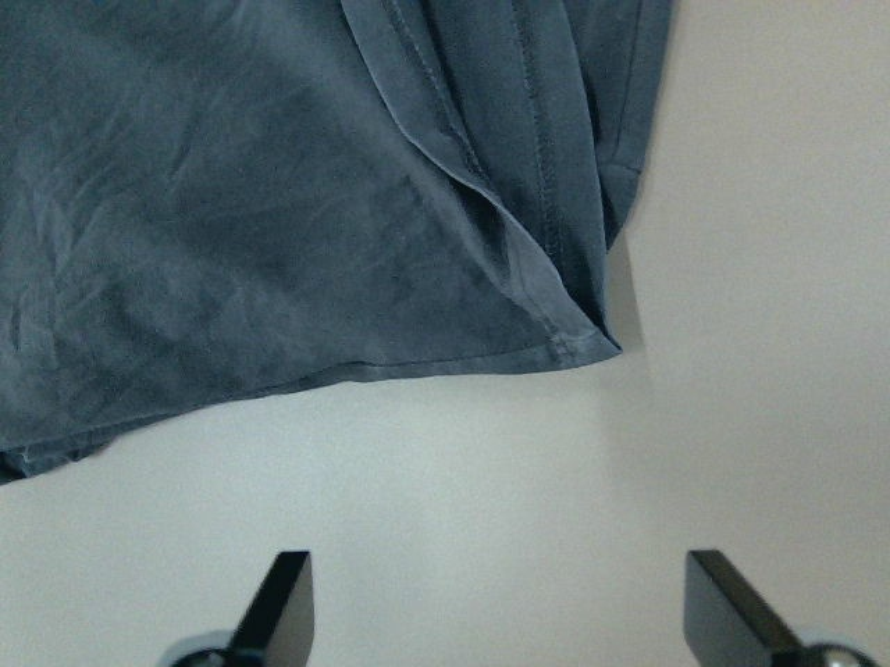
to reach the fabric at <277, 207> do the jaws go right? -> no
How far to go forward till I'm level with the fabric at <277, 207>? Reply in plain English. -> About 133mm.
What vertical correction in the tool frame aligns the tool tip with the fabric at <277, 207>? Reply in plain English. -> 102mm up relative to the gripper axis.
